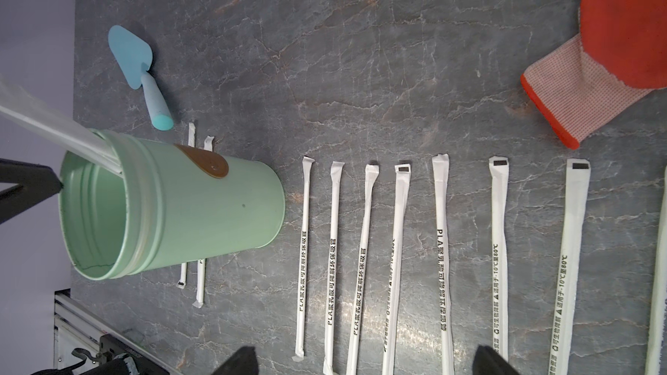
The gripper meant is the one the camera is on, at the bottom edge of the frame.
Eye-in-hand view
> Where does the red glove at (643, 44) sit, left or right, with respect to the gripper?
right
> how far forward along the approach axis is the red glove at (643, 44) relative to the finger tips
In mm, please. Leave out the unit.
144
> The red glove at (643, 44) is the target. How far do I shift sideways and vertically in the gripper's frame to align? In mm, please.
191 to the right, then 111 up
